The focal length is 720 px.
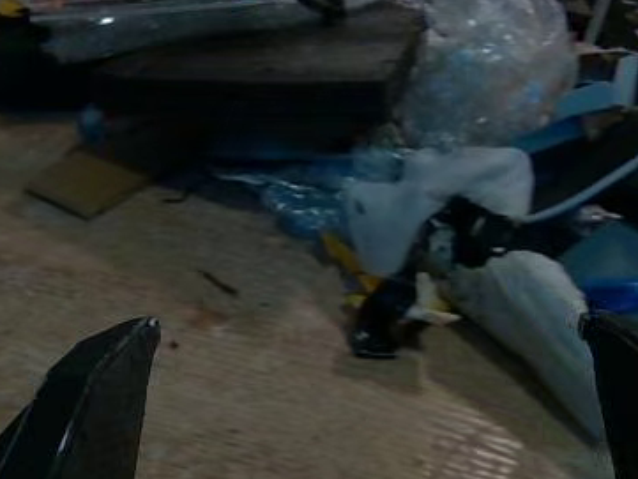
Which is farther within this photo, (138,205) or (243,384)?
(138,205)

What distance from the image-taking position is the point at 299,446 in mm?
236

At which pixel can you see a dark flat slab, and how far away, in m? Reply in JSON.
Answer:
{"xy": [264, 66], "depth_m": 0.332}

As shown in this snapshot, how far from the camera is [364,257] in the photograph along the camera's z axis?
0.304 m

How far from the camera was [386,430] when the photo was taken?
0.811 feet

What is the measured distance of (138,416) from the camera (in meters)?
0.102

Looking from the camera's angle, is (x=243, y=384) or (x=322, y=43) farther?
(x=322, y=43)

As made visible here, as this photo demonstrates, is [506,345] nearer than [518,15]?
Yes

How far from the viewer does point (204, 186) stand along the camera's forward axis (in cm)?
36.4

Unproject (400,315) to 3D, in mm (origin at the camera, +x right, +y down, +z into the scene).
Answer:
(30, 28, 266)

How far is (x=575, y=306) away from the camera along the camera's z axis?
261 millimetres

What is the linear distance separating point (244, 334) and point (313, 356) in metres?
0.028

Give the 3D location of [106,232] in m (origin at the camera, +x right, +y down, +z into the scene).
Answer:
(-0.095, -0.003, 0.320)

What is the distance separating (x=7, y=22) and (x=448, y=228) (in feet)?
0.921

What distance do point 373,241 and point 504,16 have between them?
0.513ft

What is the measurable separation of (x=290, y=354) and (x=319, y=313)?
28 mm

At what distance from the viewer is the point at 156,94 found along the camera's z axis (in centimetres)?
32.4

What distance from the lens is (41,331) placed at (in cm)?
26.4
